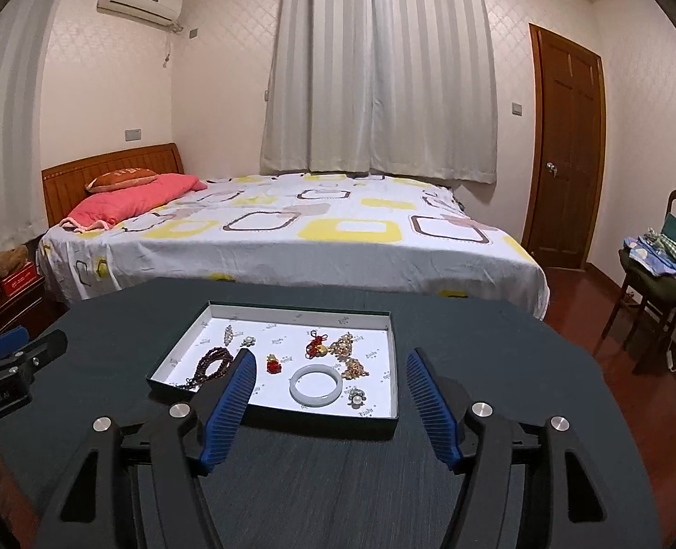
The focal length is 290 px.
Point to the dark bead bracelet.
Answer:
[214, 363]

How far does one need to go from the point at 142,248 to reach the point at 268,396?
70.0 cm

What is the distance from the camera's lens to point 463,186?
1834 millimetres

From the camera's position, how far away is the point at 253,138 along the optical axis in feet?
6.310

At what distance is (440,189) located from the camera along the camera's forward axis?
1659 mm

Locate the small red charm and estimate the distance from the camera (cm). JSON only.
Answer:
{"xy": [274, 364], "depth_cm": 38.2}

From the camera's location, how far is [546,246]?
1.882 meters

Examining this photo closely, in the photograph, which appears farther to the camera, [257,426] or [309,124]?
[309,124]

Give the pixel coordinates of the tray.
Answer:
[381, 416]

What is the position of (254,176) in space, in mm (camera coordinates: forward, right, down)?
(2008, -625, -748)

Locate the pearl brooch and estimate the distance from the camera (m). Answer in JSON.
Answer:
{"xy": [356, 396], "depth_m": 0.327}

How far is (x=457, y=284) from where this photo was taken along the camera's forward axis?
619 mm

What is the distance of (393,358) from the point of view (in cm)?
37.2

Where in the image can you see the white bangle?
[316, 385]

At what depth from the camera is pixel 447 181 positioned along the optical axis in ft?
6.000

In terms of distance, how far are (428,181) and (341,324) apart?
1.660m

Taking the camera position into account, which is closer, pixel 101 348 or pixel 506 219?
pixel 101 348

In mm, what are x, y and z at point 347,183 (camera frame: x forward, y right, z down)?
(1598, 59, -527)

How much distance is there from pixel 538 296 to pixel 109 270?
4.330 ft

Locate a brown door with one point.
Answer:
(564, 146)

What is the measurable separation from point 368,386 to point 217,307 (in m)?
0.305

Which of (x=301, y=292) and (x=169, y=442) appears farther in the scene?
(x=301, y=292)

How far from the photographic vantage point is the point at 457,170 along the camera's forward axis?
1751 mm
